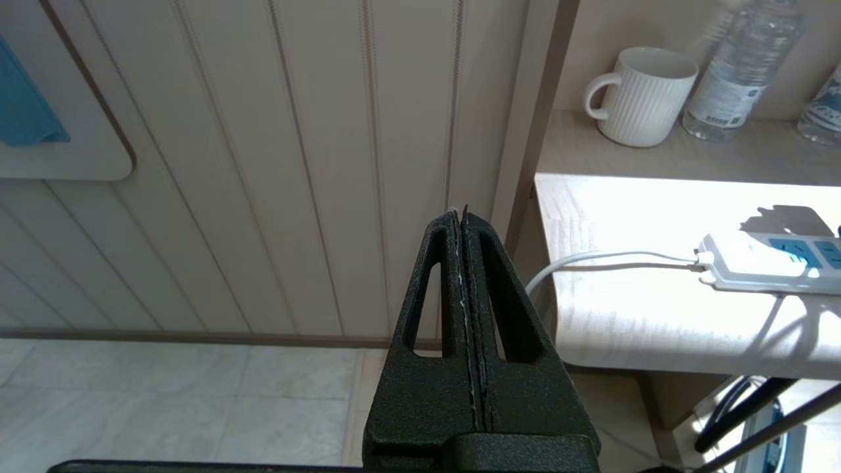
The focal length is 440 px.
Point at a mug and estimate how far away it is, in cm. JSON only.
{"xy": [646, 120], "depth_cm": 56.8}
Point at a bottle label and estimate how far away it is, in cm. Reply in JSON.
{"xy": [725, 100], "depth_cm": 57.3}
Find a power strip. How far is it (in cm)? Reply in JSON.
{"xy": [751, 261], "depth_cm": 42.2}
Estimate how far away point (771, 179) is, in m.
0.559
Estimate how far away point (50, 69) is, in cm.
66.7
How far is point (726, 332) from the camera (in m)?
0.407
